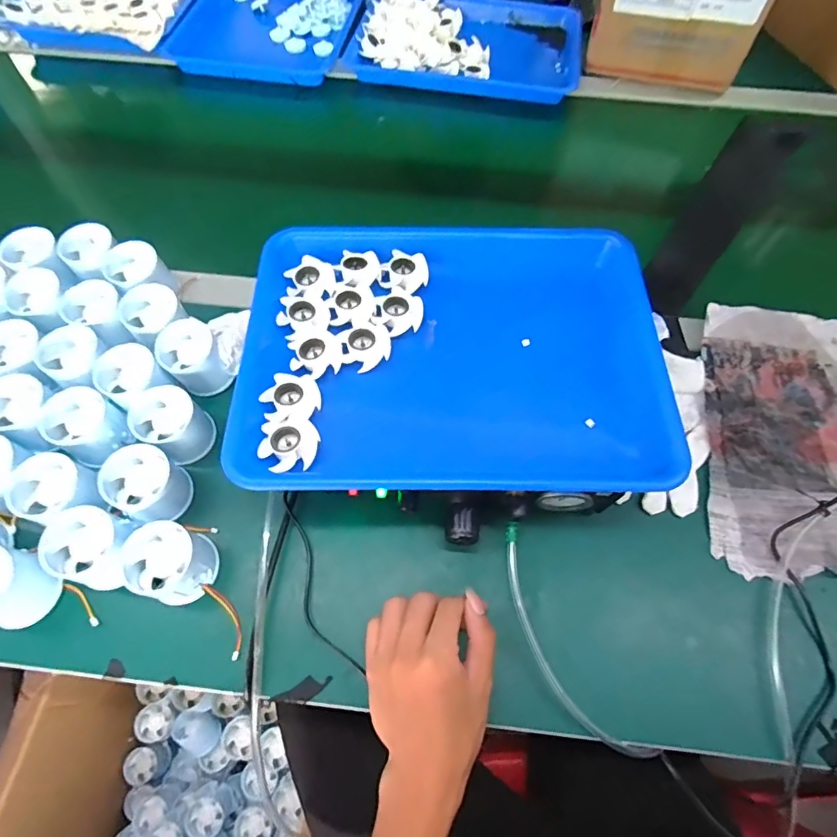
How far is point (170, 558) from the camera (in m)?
0.343
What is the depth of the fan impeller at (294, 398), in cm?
37.4
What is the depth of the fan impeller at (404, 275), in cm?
43.7
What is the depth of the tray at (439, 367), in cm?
40.5
